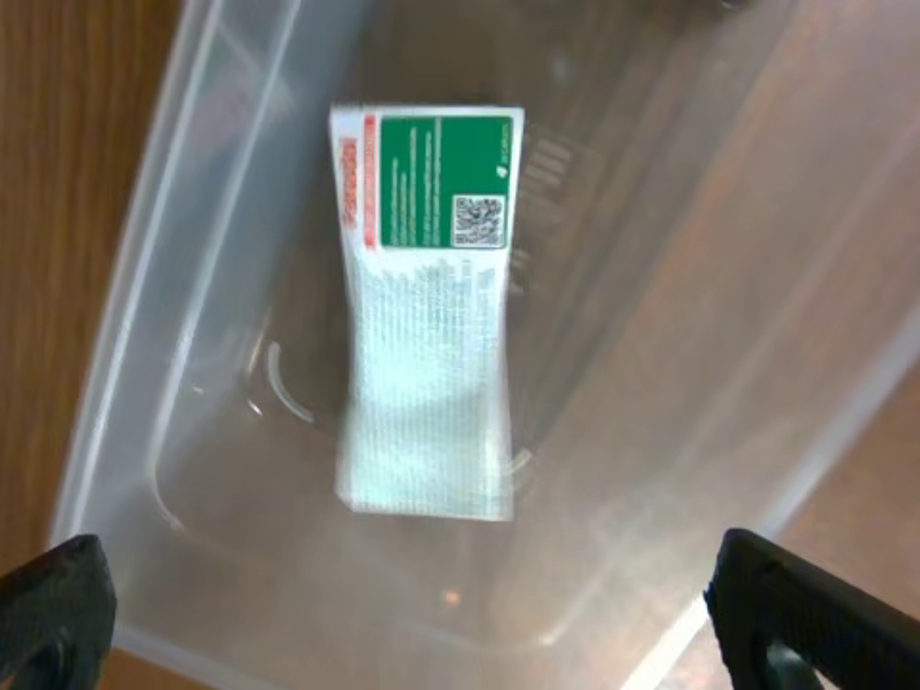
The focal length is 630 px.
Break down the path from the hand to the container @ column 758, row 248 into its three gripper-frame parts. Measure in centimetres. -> right 10.9 centimeters / up 1.4 centimeters / forward 12.1 centimeters
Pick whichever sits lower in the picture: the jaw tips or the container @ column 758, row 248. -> the jaw tips
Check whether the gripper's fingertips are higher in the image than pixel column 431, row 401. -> no
